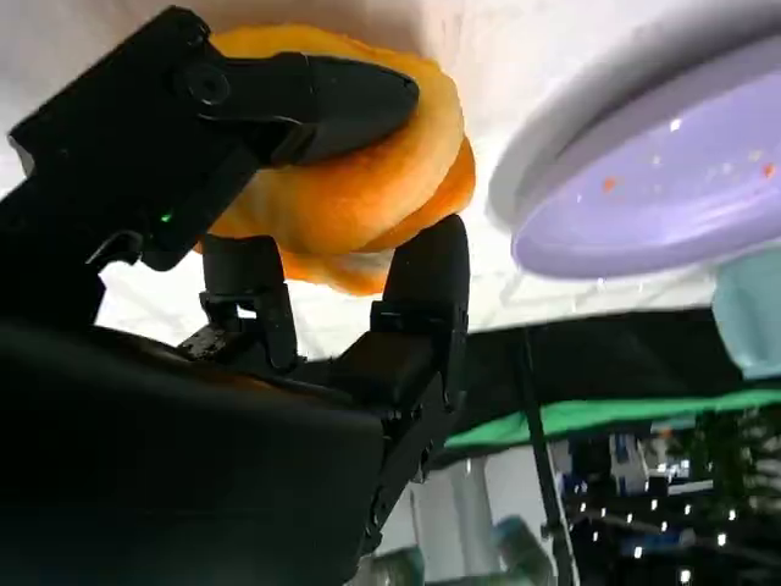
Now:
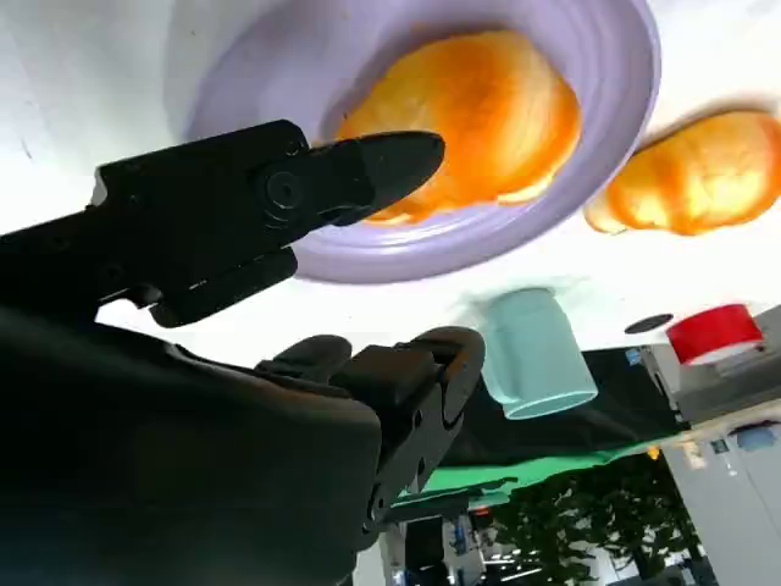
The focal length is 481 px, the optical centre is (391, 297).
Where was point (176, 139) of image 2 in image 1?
[494, 200]
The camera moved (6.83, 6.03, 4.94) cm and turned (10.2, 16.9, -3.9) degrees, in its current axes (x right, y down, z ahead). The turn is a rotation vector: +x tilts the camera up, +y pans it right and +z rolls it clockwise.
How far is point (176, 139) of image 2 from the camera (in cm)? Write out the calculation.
Same point in image 1: (494, 200)
Lens distortion: small
Corrected for the turn = (494, 200) rotated by (-10.2, -16.9, 3.9) degrees = (353, 291)
Parallax in x = 353 - 176 = 177 px
Pixels from centre = 353 - 391 = -38 px
Depth = (focal length × move right - pixels from centre × move ahead) / parallax = (481 × 6.83 - (-38) × 4.94) / 177 = (3285.23 - (-187.72)) / 177 = 3472.95 / 177 = 19.6 cm
